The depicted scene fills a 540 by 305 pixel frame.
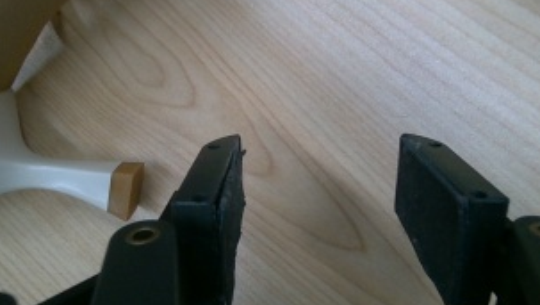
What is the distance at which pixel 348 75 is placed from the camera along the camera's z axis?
0.134 m

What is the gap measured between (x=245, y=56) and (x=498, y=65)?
89 millimetres

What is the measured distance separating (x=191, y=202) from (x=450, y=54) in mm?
107

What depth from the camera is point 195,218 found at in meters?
0.072

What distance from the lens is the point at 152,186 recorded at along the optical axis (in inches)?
5.41

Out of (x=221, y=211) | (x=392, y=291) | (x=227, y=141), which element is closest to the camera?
(x=221, y=211)

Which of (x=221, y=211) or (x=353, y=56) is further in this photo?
(x=353, y=56)

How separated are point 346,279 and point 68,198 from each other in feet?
0.328

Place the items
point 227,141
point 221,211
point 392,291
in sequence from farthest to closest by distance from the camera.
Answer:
point 392,291 > point 227,141 > point 221,211

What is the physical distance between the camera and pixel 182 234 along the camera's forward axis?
0.238 feet

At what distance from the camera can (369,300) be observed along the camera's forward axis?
128 mm

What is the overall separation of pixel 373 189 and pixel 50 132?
116 millimetres

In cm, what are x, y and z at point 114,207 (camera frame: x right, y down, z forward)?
(-4.8, 1.7, 12.4)

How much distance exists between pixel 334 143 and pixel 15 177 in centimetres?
10.0

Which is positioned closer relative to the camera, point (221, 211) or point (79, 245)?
point (221, 211)

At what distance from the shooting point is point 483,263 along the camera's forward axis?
0.070 m

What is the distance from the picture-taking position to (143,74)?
0.141 meters

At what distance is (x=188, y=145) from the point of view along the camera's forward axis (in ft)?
0.450

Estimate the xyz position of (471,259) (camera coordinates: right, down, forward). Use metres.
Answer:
(0.037, 0.020, 0.070)

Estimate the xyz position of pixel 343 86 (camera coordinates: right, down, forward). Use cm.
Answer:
(2.6, -2.3, 13.4)

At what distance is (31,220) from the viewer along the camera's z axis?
140 millimetres

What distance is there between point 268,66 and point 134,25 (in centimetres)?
5.2

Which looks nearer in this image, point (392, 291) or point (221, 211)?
point (221, 211)
